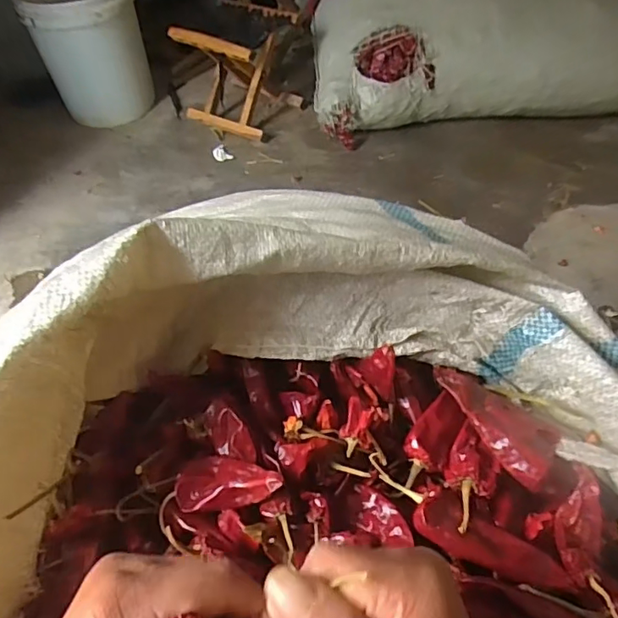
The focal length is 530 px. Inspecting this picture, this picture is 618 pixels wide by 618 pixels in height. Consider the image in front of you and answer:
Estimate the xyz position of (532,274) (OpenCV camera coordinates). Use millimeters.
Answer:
(151, -23, 357)

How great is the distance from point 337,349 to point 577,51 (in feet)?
4.575

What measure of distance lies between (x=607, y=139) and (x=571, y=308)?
1302mm

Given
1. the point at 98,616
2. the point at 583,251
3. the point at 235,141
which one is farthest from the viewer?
the point at 235,141

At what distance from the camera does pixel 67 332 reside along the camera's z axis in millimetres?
395

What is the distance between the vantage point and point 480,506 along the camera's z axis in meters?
0.336

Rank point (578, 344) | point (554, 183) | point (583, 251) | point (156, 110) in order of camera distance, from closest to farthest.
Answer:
point (578, 344), point (583, 251), point (554, 183), point (156, 110)

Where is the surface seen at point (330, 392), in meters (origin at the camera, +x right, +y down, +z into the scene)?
(0.016, 0.061, 0.385)

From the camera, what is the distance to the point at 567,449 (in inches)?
13.47

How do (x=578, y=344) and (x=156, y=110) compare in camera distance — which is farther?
(x=156, y=110)

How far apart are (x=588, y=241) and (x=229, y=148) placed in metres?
0.934

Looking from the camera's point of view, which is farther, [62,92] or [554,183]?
[62,92]

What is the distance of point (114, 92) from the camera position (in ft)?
4.990

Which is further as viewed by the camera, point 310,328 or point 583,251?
point 583,251

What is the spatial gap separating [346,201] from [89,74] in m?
1.304

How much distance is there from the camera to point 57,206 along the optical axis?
4.445ft

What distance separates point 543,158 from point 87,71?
125.0 cm

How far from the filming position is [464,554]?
302 mm

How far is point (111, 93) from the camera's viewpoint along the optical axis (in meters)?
1.517

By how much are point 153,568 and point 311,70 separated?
5.353 feet

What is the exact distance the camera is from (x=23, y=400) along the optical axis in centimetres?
36.7

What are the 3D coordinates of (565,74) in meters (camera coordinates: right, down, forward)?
(0.675, -0.619, 1.393)

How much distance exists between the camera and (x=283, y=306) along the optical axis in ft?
1.228
